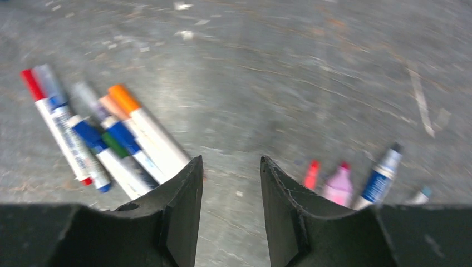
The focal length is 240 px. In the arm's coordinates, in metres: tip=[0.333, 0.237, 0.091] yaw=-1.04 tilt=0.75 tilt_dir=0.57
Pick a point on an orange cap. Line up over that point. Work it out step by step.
Orange cap: at (123, 98)
Spot straight below the gripper: (236, 139)
Gap right in the image: about -0.104 m
Gap up in the image: about 0.039 m
Image right, in the arm's axes = (cos(yaw), sin(yaw)) = (cos(-1.04), sin(-1.04)) = (0.506, -0.862)
Image up, in the arm's axes = (-sin(yaw), cos(yaw)) = (0.862, 0.506)
Move = gap right * image right + gap up * image up = -0.104 * (0.506, -0.862) + 0.039 * (0.862, 0.506) = (-0.019, 0.109) m
Target = tip + move = (0.333, 0.237) + (-0.019, 0.109) = (0.314, 0.346) m
Distance to move = sqrt((-0.019)^2 + 0.109^2) = 0.111 m
Lined up already (within 0.02 m)? 0.111 >= 0.02, so no
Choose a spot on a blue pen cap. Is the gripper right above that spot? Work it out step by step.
Blue pen cap: at (43, 72)
Spot straight below the gripper: (236, 139)
Gap right in the image: about -0.180 m
Gap up in the image: about 0.064 m
Image right, in the arm's axes = (cos(yaw), sin(yaw)) = (cos(-1.04), sin(-1.04)) = (0.506, -0.862)
Image up, in the arm's axes = (-sin(yaw), cos(yaw)) = (0.862, 0.506)
Move = gap right * image right + gap up * image up = -0.180 * (0.506, -0.862) + 0.064 * (0.862, 0.506) = (-0.036, 0.188) m
Target = tip + move = (0.333, 0.237) + (-0.036, 0.188) = (0.297, 0.425) m
Distance to move = sqrt((-0.036)^2 + 0.188^2) = 0.191 m
Lined up (within 0.02 m)? 0.191 >= 0.02, so no
